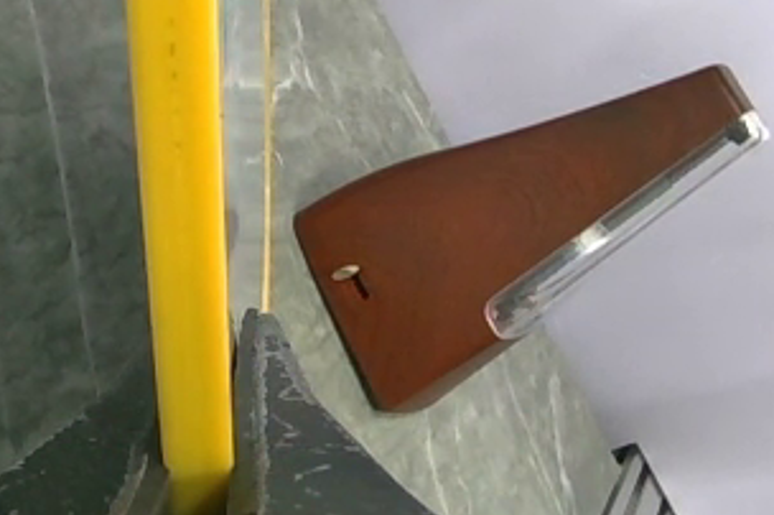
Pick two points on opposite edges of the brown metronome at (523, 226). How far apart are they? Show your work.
Physical size ~ 19.9 cm
Opposite edges: (334, 321), (751, 113)
Apparent size = sqrt((751 - 334)**2 + (321 - 113)**2) = 466 px
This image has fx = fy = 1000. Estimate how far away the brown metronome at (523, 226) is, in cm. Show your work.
Distance = focal length * physical size / apparent size = 1000 * 19.9 / 466 = 42.7 cm
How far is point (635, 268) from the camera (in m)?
0.721
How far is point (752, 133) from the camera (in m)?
0.400
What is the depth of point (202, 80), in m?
0.070
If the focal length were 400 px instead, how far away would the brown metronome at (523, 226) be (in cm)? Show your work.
Distance = focal length * physical size / apparent size = 400 * 19.9 / 466 = 17.1 cm
